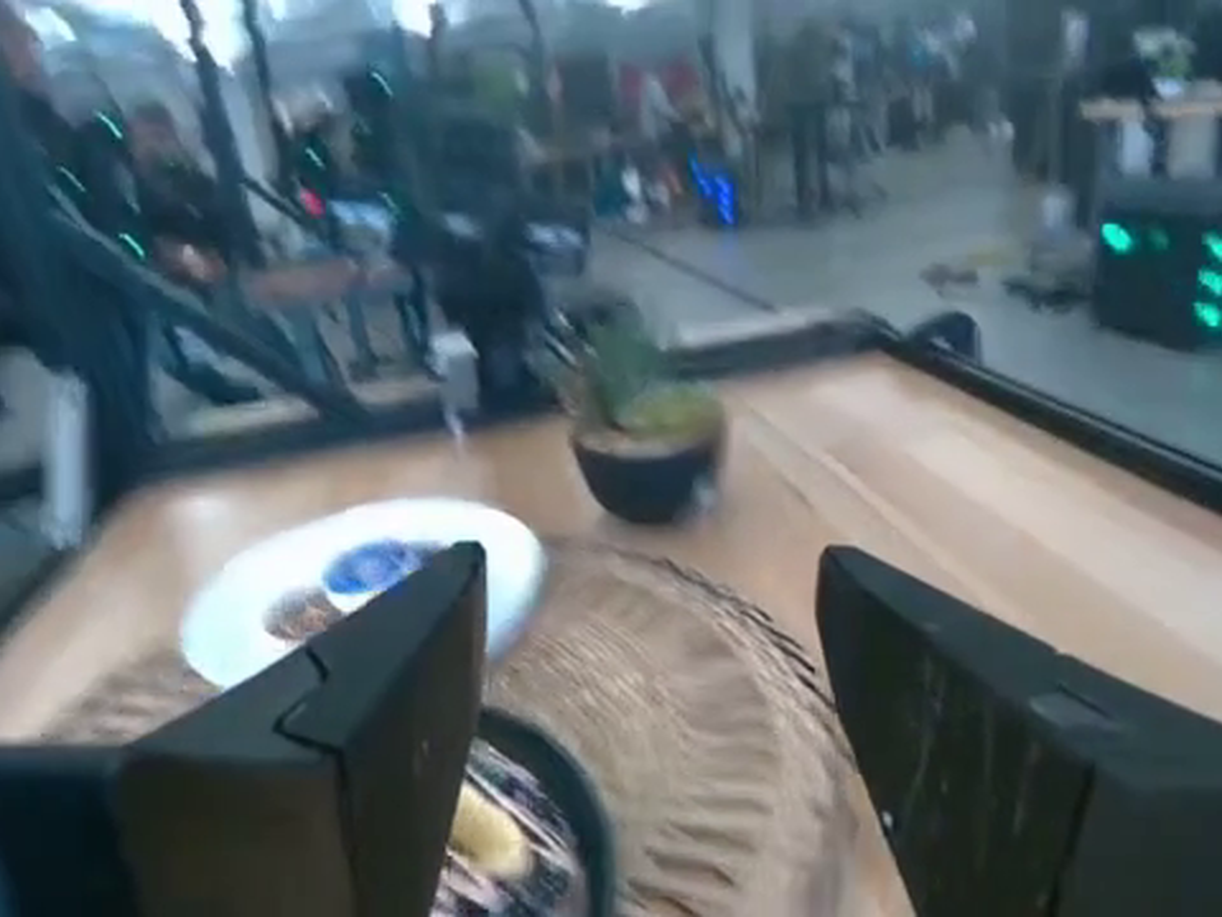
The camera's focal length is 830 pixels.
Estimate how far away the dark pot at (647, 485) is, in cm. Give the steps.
Real size ≈ 8.3 cm
Edge pixels: (587, 481), (717, 476)
Apparent size = √((717 - 587)² + (481 - 476)²) = 130 px
Depth = focal length × real size / apparent size = 830 × 8.3 / 130 = 53.0 cm
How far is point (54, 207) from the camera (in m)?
0.677
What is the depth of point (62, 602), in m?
0.558
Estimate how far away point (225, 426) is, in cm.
79.8
